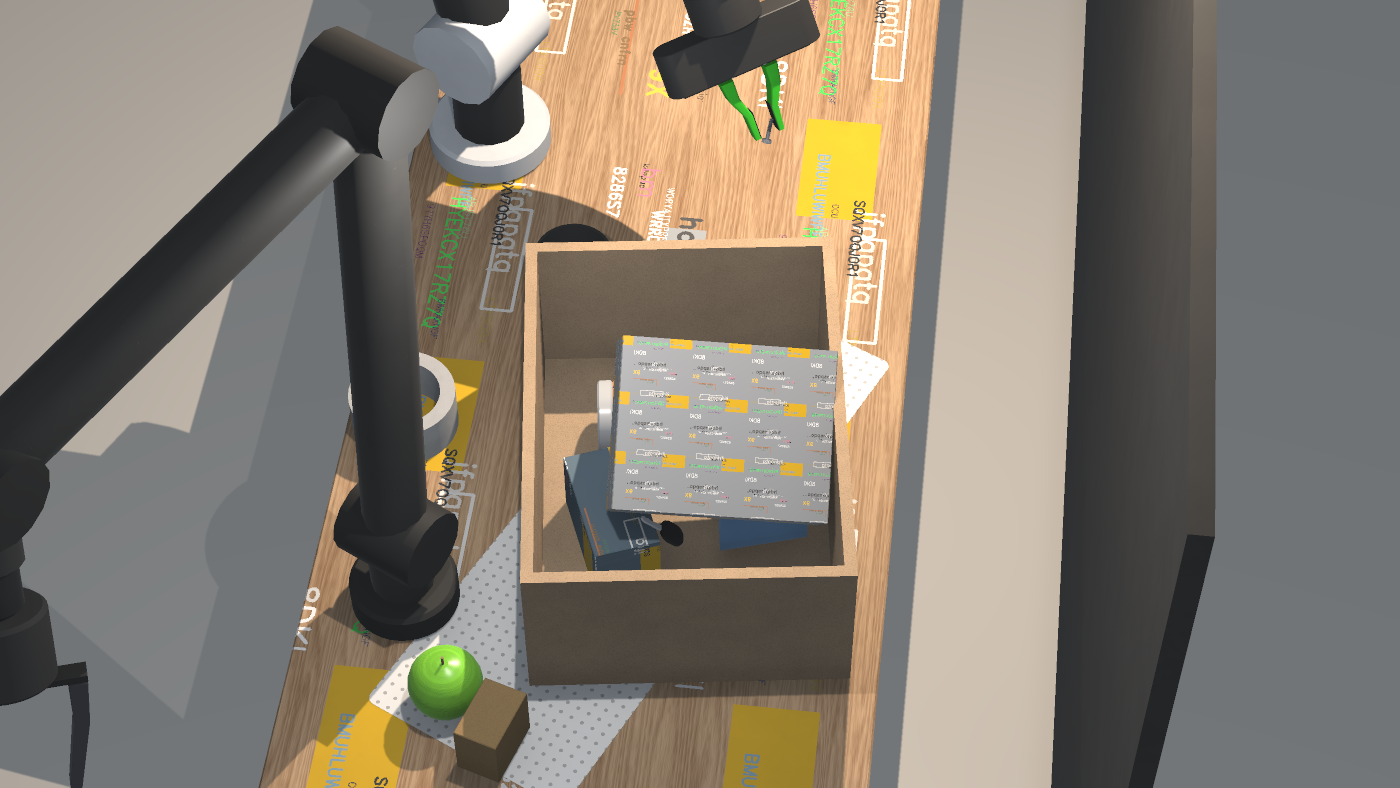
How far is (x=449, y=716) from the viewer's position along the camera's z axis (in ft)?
8.445

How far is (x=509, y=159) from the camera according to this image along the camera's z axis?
299.5cm

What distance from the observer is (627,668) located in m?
2.609

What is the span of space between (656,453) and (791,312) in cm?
29.2

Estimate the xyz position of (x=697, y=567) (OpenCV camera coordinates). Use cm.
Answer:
(-0.2, 16.7, 270.7)

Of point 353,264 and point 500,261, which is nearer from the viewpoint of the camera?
point 353,264

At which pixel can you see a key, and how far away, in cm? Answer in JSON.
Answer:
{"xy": [667, 531], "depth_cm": 265.1}

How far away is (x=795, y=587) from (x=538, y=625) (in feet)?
0.779

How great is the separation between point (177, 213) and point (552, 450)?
4.168 feet

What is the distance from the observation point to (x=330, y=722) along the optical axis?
260.4cm

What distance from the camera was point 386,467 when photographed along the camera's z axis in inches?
97.89

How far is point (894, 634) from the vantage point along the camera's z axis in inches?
136.08

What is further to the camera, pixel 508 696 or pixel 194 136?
pixel 194 136

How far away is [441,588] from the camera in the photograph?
104.47 inches

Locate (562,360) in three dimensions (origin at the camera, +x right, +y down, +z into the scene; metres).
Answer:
(-0.140, -0.034, 2.864)

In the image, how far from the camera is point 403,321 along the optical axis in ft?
7.735

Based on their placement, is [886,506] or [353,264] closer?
[353,264]

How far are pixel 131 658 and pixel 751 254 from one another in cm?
111.5
